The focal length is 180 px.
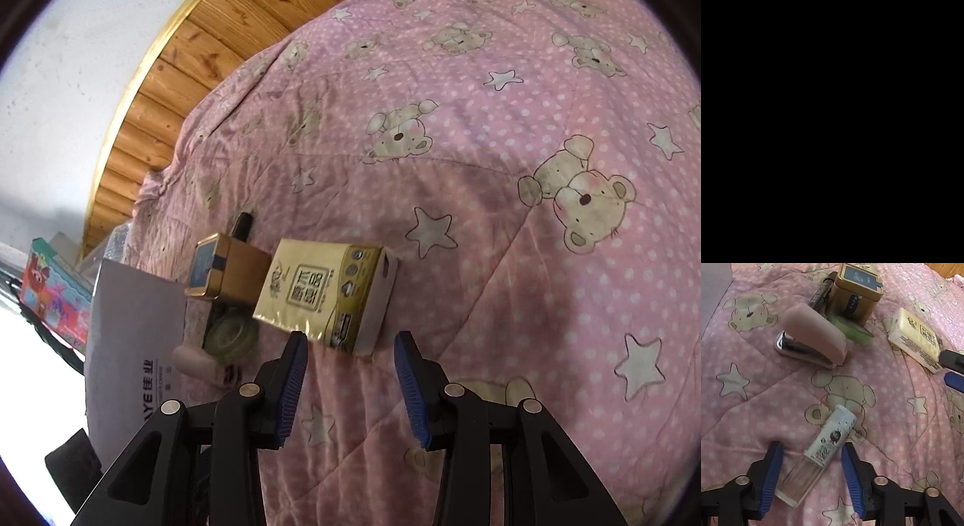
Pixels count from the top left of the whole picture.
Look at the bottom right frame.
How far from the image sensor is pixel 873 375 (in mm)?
165

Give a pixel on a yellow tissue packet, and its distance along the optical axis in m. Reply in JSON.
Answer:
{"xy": [916, 337], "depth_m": 0.173}

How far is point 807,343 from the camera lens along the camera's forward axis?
0.132 metres

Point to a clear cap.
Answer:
(820, 450)

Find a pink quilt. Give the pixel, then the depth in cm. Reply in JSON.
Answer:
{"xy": [899, 430], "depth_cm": 15.3}

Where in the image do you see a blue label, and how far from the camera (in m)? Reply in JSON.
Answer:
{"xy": [862, 277], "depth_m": 0.154}

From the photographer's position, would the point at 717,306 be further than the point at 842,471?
Yes

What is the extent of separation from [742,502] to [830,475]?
7.2 cm

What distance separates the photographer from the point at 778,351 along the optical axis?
0.477ft

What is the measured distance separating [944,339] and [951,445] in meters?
0.173

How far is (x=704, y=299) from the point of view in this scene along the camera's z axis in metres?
0.112

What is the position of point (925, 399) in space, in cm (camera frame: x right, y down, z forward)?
(10.1, 0.4, 17.7)

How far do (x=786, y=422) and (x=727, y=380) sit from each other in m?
0.056

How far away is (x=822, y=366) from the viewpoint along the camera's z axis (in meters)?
0.152

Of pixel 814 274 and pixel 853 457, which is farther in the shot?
pixel 814 274

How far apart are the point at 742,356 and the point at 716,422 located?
0.191 feet

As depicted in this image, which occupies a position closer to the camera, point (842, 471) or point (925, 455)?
point (842, 471)

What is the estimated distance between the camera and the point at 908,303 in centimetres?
25.1

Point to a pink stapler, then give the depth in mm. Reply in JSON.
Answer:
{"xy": [811, 337], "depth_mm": 128}

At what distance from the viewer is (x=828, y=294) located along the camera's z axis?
17.9 cm

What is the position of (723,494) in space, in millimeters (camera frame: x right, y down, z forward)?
(-46, 44, 58)

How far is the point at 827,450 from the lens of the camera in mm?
121
